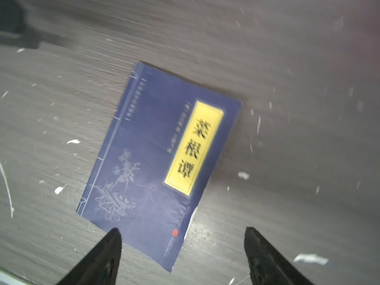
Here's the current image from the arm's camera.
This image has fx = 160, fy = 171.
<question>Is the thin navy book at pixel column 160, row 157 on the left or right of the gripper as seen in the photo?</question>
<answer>Left!</answer>
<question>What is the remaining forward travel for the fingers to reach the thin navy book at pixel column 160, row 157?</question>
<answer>Estimated 93 millimetres.</answer>
